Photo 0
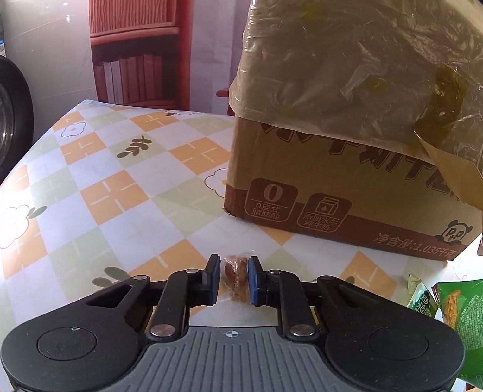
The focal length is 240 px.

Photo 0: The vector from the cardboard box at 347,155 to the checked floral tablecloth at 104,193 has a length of 21.0 centimetres.
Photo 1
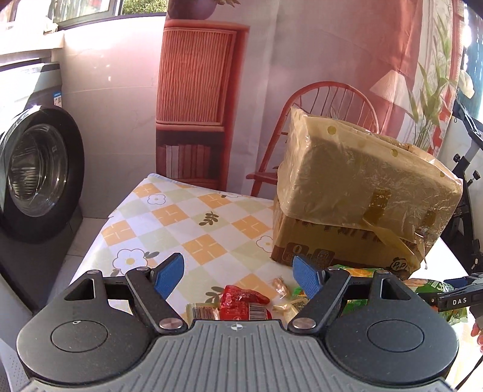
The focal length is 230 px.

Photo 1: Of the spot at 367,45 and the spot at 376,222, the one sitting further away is the spot at 367,45.
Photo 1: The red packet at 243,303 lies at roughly 26.8 centimetres from the camera.
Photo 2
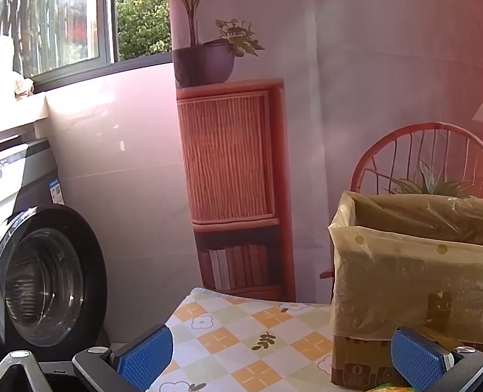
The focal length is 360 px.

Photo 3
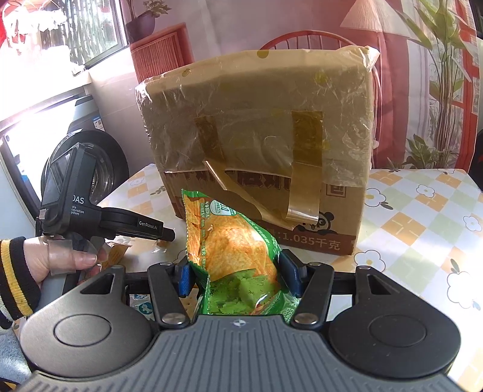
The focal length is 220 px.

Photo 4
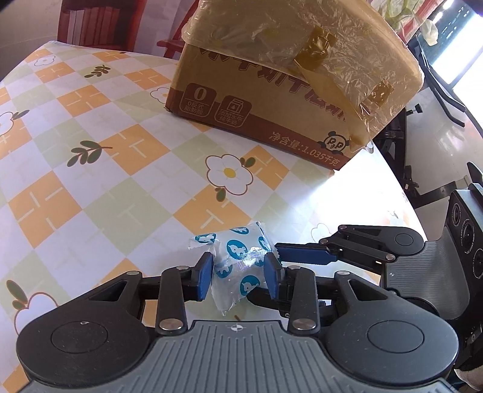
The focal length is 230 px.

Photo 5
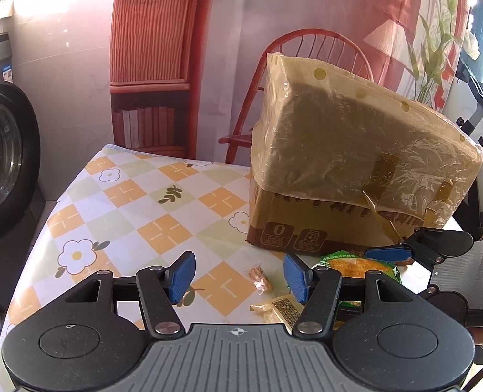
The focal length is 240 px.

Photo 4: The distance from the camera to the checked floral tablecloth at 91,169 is 17.2 centimetres.
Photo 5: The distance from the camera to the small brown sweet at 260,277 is 26.0 centimetres.
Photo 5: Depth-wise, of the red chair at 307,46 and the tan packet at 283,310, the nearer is the tan packet.
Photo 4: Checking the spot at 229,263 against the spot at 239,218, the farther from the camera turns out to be the spot at 239,218.
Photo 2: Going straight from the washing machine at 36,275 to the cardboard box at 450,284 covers 113.9 centimetres.
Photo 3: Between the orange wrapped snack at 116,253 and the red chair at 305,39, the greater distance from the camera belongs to the red chair.
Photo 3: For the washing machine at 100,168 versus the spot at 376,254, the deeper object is the washing machine at 100,168.
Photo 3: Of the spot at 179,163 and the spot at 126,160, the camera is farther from the spot at 126,160.
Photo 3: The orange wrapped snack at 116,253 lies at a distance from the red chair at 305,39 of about 64.9 centimetres.
